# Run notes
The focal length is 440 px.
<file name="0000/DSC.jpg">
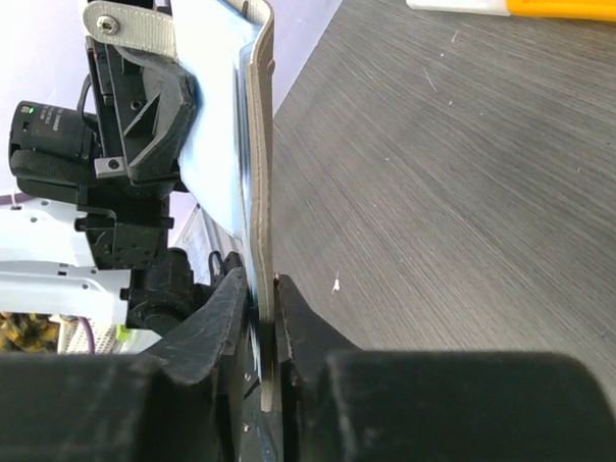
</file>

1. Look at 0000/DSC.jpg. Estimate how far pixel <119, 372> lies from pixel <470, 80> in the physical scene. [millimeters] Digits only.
388
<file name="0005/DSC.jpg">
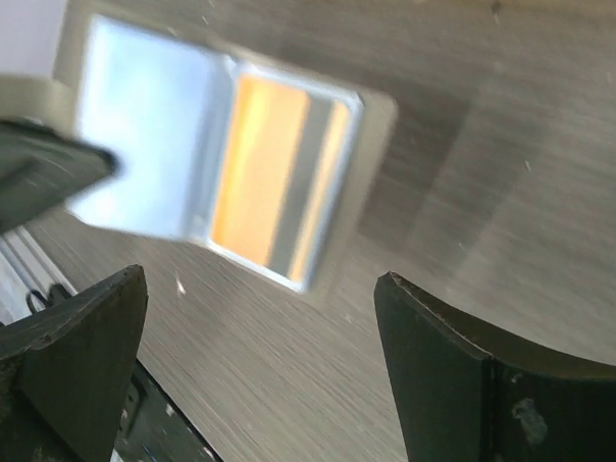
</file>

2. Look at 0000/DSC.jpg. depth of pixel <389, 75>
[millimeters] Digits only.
455
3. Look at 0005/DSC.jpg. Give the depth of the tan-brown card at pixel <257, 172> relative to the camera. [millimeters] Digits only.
206
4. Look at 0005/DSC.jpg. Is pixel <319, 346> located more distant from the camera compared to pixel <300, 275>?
yes
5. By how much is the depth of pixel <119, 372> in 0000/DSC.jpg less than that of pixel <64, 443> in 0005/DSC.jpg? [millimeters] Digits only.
52
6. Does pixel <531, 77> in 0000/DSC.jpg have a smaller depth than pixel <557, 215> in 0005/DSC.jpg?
no
